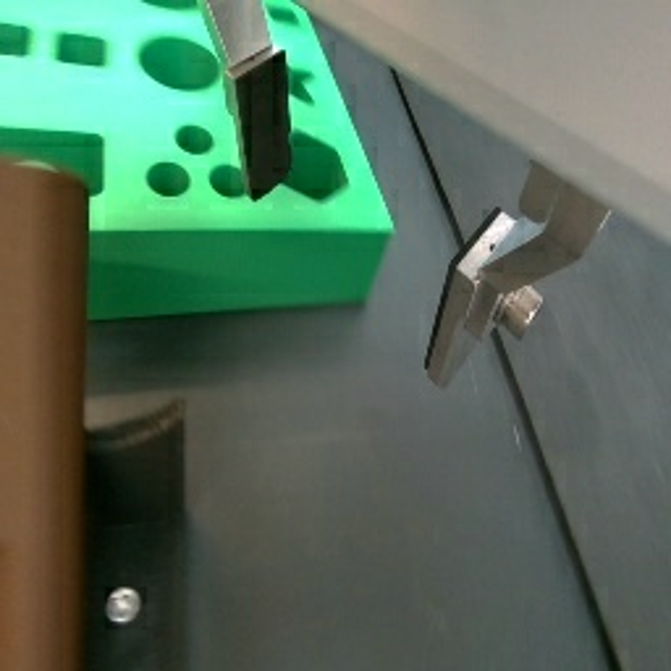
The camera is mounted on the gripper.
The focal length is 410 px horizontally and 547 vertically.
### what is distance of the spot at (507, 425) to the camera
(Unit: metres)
about 0.262 metres

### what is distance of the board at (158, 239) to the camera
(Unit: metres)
about 0.197 metres

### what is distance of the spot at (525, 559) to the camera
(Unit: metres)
about 0.221 metres

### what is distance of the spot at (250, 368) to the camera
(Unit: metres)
about 0.231 metres

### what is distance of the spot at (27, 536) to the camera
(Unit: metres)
about 0.106 metres

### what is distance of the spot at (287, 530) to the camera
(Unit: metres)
about 0.195 metres

